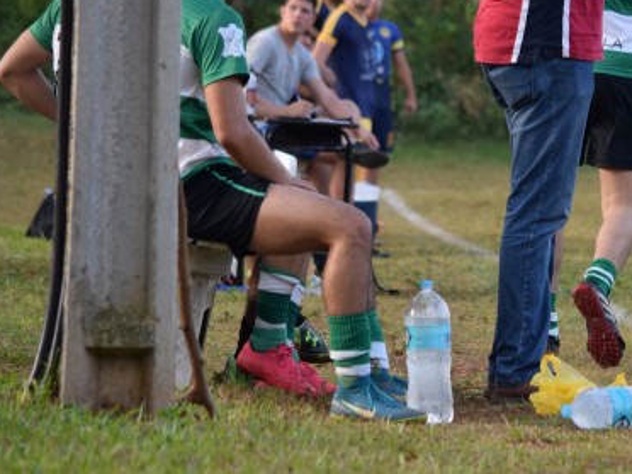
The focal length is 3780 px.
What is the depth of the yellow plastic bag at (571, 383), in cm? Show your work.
Edges: (531, 384), (628, 384)
Actual size: about 30.2 cm
Size in pixels = 628 - 531 = 97 px
Depth = focal length * actual size / size in pixels = 3780 * 30.2 / 97 = 1176.9 cm
